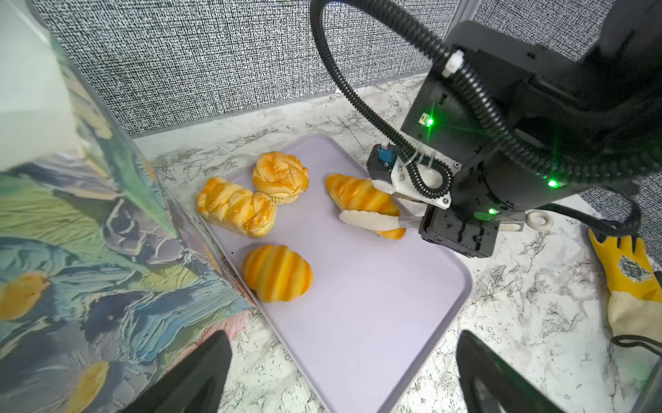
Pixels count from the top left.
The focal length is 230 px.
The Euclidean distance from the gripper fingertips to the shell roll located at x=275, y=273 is 0.20 m.
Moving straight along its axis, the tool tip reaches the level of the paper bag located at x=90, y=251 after 0.02 m.
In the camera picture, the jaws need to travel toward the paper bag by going up.
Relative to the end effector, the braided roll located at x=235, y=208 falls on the left.
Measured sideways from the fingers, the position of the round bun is 0.09 m to the left.
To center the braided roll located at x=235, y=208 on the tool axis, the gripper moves 0.14 m to the left and 0.05 m down.
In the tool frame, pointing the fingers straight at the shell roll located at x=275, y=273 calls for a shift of 0.08 m to the left and 0.10 m down.
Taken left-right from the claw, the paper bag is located 0.11 m to the left.
